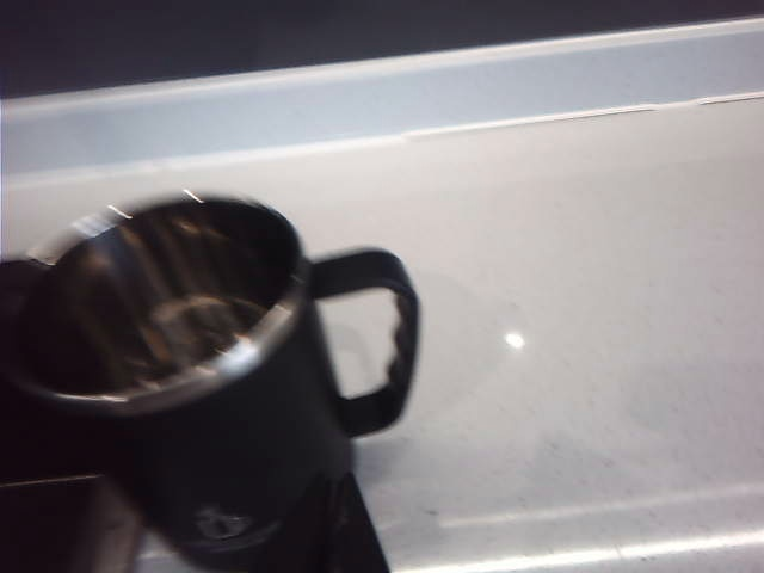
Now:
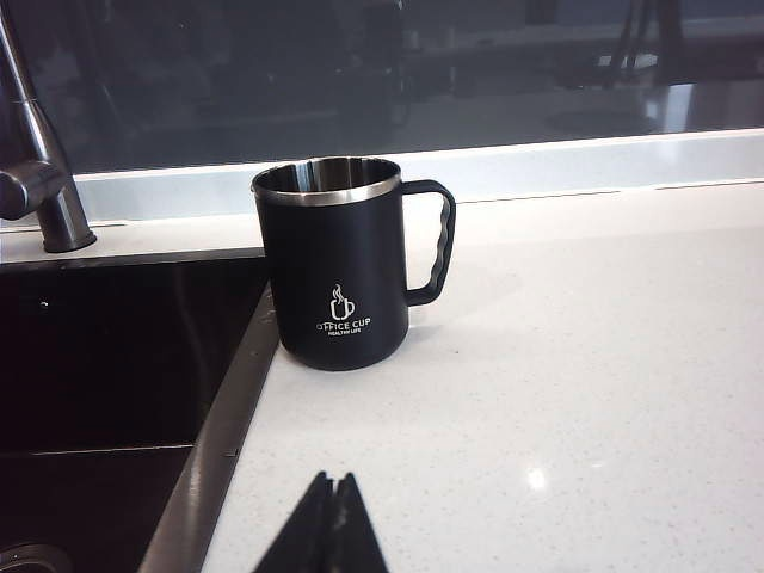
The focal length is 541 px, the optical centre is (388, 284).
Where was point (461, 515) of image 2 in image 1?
out of view
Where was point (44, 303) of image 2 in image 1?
out of view
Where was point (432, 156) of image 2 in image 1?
[389, 76]
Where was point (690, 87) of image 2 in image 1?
out of view
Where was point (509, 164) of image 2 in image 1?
[500, 80]
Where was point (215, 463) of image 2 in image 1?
out of view
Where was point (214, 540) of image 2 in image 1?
out of view
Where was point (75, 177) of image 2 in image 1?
out of view
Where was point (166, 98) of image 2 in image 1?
out of view
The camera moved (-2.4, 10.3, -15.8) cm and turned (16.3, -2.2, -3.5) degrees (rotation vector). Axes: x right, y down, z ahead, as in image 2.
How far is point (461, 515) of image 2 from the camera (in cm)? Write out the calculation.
In image 1: out of view, so can't triangulate
Estimated depth ~ 22.4 cm
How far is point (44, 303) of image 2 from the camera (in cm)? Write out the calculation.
In image 1: out of view, so can't triangulate
Estimated depth ~ 49.7 cm
